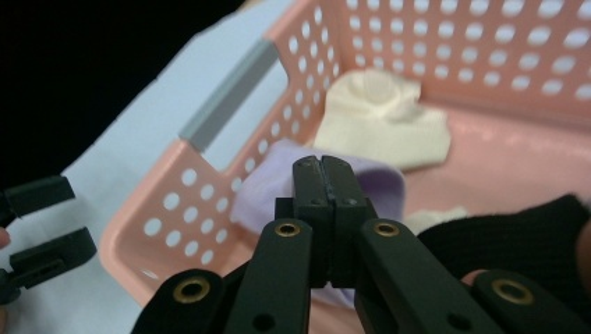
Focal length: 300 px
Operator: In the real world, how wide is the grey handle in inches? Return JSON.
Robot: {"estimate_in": 0.6}
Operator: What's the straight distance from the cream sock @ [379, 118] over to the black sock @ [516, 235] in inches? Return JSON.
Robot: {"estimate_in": 4.6}
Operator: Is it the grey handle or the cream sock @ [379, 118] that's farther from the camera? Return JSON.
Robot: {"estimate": "cream sock"}
